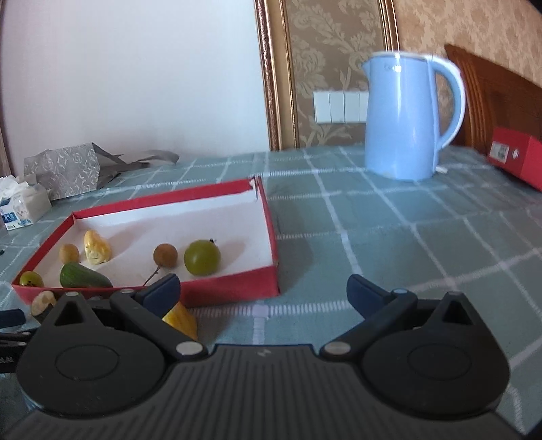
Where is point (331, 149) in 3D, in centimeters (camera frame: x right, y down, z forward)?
(16.7, -16.0, 59.0)

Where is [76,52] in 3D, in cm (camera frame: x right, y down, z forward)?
(-69.3, -60.1, 59.7)

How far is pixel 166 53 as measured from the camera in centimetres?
64.2

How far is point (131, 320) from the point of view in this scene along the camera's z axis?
0.218ft

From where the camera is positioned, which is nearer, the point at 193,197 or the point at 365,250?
the point at 365,250

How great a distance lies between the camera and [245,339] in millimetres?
172

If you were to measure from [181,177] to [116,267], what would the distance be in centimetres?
29.7

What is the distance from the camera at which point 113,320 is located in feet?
0.245

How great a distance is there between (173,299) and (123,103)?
2.780ft

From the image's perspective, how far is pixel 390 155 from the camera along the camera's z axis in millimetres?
407

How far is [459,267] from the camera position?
7.80 inches

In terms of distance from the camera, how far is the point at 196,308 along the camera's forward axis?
0.662 ft

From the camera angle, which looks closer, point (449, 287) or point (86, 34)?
point (449, 287)

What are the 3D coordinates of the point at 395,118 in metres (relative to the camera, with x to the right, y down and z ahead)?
(0.236, -0.170, 0.380)

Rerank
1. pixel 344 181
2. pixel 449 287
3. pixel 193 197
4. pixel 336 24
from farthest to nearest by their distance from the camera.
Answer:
pixel 336 24
pixel 344 181
pixel 193 197
pixel 449 287

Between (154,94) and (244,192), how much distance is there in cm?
59.5

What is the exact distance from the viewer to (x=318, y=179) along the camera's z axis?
0.436m

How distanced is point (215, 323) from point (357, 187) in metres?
0.312

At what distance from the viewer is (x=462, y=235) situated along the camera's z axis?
0.793 feet

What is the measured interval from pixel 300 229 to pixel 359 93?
21.10 inches

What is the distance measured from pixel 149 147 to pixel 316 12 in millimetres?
680

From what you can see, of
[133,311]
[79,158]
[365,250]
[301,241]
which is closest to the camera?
[133,311]

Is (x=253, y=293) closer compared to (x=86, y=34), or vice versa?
(x=253, y=293)
